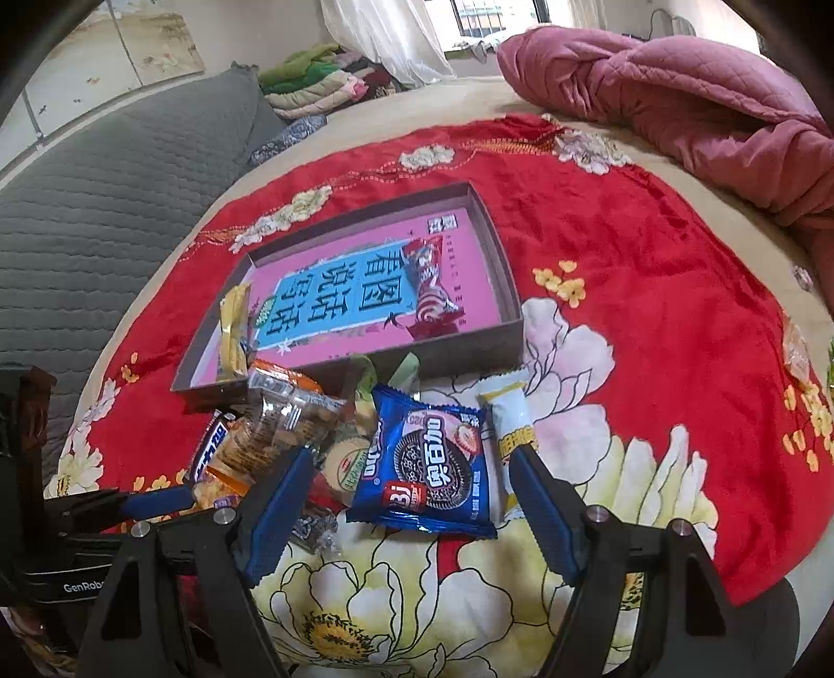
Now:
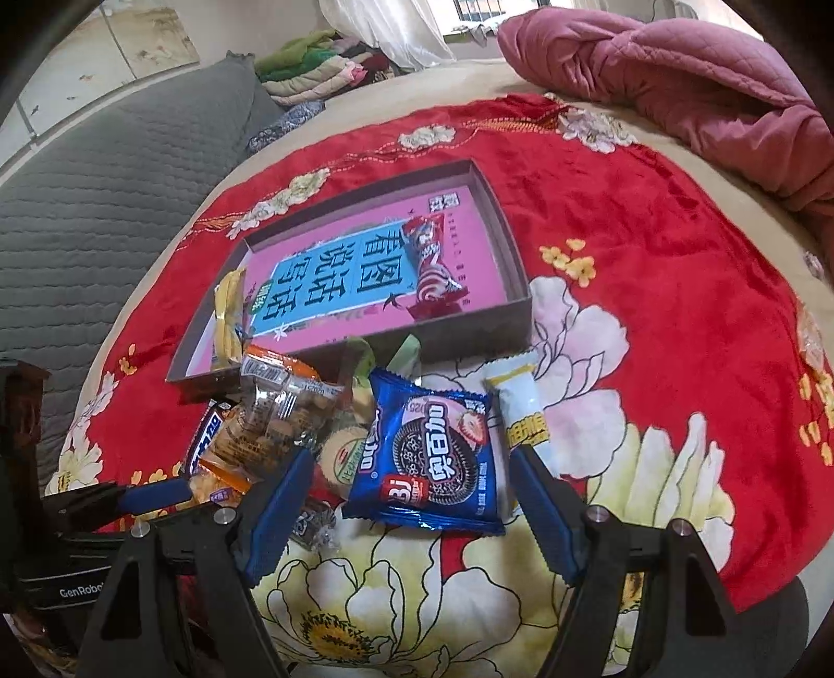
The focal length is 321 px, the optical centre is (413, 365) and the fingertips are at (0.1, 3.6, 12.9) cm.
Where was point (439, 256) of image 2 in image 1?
[437, 278]
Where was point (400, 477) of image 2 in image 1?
[400, 483]
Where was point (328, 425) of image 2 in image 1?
[331, 436]
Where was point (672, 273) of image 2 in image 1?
[660, 292]
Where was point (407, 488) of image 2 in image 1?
[407, 494]
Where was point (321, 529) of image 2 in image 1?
[324, 533]
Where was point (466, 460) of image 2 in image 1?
[461, 468]
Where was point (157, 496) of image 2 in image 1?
[160, 503]
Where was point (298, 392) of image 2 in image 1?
[303, 405]
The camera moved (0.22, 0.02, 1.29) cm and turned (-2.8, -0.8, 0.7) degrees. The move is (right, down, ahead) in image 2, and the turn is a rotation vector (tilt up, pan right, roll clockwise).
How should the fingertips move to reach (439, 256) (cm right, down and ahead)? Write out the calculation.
In image 1: (437, 278)
Lens distortion: small
Without the rotation = (437, 278) rotated by (2.8, 0.8, -0.7) degrees = (441, 260)
Disparity in y = 260 - 256 = 4 px, too small to triangulate
Depth: about 20.5 cm
Right of the camera: about 1.7 cm
Down from the camera: about -7.2 cm
From the fingertips = (right, down, depth) - fingertips = (1.7, -7.2, 20.5) - (0.1, 3.6, 12.9) = (1.6, -10.8, 7.6) cm
Would closing now pinch that exact spot? no
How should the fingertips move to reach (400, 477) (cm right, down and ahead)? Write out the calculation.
In image 1: (400, 483)
Lens distortion: too large to triangulate
Depth: about 12.7 cm
Right of the camera: about -0.5 cm
Down from the camera: about 4.7 cm
From the fingertips = (right, down, depth) - fingertips = (-0.5, 4.7, 12.7) - (0.1, 3.6, 12.9) = (-0.6, 1.1, -0.2) cm
Would closing now pinch that exact spot? yes
